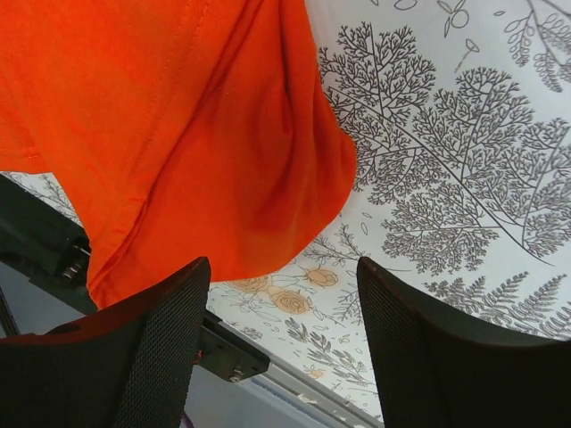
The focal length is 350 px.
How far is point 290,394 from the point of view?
0.364 metres

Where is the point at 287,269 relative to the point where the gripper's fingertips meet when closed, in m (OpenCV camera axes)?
(0.003, 0.015, 0.084)

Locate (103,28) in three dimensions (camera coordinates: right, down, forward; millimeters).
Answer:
(-75, -77, 142)

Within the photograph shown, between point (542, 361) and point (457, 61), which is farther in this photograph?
point (457, 61)

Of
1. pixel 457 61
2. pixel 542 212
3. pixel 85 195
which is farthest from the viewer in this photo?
pixel 85 195

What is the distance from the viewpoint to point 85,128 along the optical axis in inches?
7.05

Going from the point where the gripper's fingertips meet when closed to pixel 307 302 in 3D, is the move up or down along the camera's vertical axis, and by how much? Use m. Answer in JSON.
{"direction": "down", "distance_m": 0.042}

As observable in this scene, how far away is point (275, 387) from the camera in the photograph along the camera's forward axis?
0.361m

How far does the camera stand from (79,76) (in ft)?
0.525

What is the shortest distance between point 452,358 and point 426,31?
116 mm

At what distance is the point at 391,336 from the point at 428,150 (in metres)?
0.092

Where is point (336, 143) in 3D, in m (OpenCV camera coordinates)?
(0.022, -0.033, 0.153)

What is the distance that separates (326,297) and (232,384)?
0.678 feet

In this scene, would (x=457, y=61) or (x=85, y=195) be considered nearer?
(x=457, y=61)

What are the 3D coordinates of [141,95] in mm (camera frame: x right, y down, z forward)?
(-65, -55, 156)

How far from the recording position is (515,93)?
135 millimetres

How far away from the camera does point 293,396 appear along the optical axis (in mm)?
364

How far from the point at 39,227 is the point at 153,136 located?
6.50 inches

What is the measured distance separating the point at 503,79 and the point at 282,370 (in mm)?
293

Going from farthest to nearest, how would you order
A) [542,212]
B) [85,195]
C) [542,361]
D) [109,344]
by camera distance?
[85,195] → [542,212] → [109,344] → [542,361]

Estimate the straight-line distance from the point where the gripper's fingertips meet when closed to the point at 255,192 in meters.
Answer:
0.043

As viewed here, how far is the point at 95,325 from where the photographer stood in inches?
3.04

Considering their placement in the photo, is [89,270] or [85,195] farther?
[89,270]

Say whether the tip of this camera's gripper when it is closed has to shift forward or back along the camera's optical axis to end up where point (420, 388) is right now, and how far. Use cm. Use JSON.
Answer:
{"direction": "back", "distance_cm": 6.9}

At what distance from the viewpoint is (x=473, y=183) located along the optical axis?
0.534ft

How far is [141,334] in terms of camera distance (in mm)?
81

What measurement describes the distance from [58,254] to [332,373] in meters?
0.254
